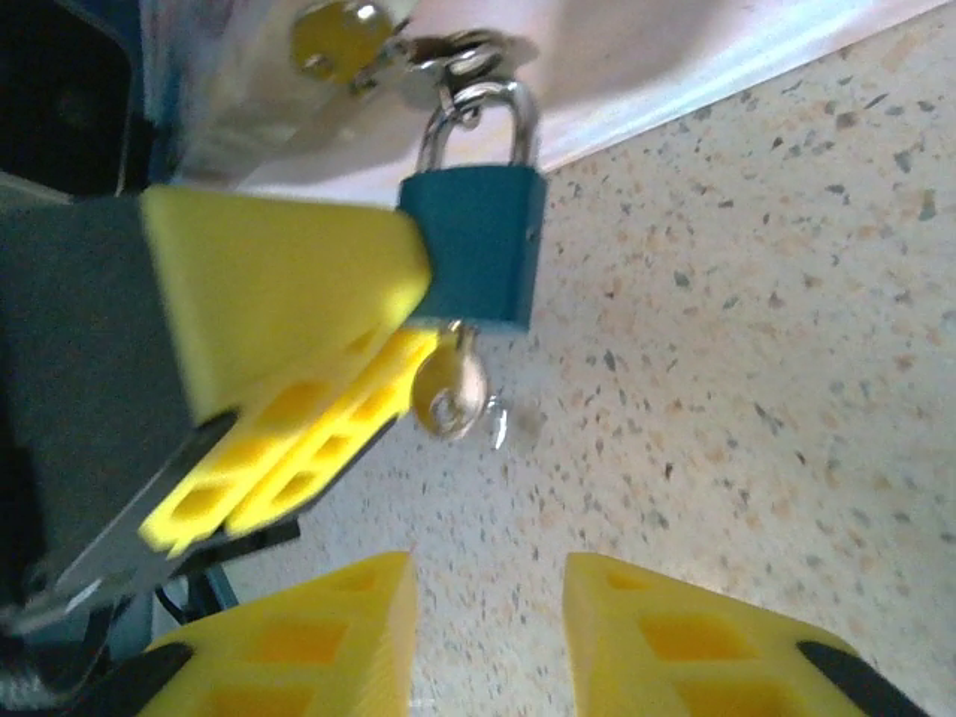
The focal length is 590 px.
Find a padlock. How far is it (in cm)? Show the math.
Location: (480, 215)
Opposite edges: (401, 193), (542, 211)
Span in pixels = sqrt((542 - 401)^2 + (211 - 193)^2) = 142 px
Actual span ≈ 2.2 cm
Distance from the camera = focal length * actual span / span in pixels = 590 * 2.2 / 142 = 9.1 cm
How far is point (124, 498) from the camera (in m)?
0.078
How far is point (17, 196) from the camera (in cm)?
12.4
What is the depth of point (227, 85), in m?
0.101
